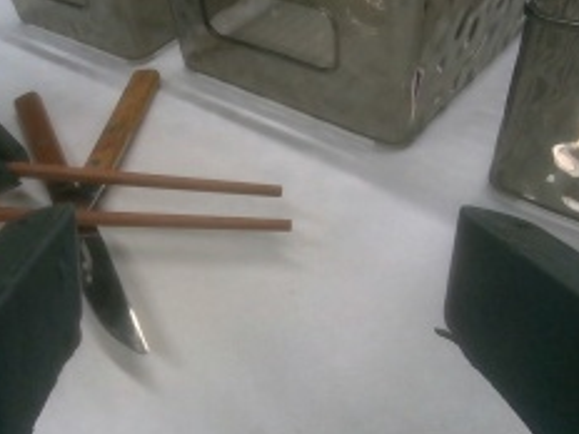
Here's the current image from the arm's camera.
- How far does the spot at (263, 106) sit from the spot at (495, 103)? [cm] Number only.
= 11.3
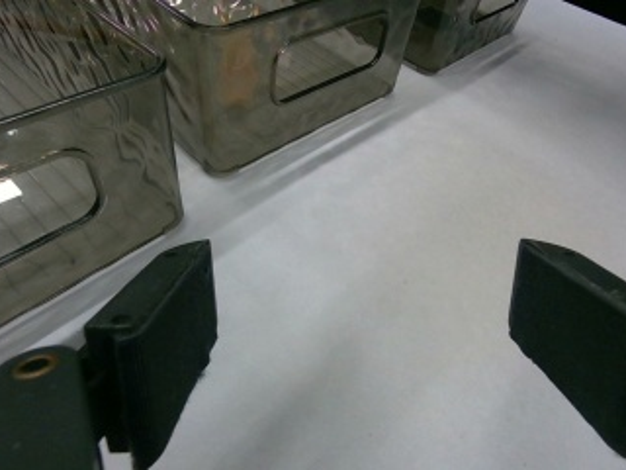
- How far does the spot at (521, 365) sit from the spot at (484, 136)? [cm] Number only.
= 15.8
